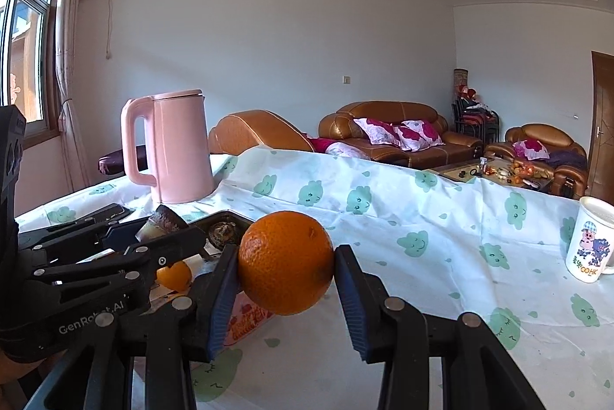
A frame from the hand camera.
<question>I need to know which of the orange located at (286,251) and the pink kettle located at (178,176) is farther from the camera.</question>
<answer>The farther one is the pink kettle.</answer>
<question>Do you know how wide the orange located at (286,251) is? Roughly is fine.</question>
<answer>That'd be about 0.04 metres.</answer>
